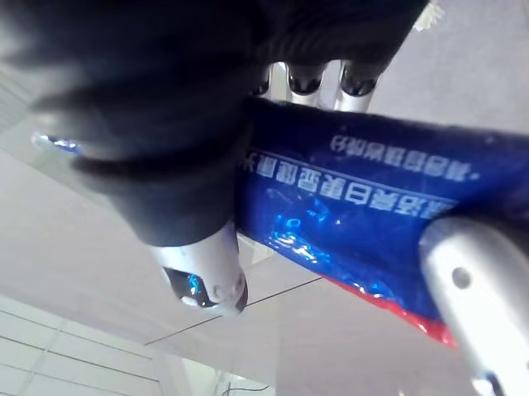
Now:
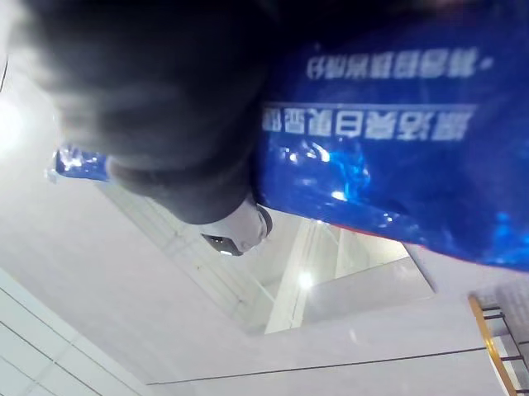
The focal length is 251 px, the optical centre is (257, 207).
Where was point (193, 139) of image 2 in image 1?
moved
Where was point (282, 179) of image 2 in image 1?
moved
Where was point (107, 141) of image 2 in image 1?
moved
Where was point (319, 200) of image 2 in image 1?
moved
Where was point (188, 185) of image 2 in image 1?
moved
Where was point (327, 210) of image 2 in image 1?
moved
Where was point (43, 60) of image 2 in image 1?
moved
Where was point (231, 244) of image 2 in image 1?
on the gripper
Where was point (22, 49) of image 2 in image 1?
out of view
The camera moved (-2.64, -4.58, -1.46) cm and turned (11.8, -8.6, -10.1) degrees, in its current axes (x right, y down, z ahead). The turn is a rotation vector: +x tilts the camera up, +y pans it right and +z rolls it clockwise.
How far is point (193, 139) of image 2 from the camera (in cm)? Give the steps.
Same point in image 1: it moved, so can't triangulate
Estimated depth ~ 5.9 cm
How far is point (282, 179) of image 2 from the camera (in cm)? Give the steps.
Same point in image 1: it moved, so can't triangulate
Estimated depth ~ 8.0 cm
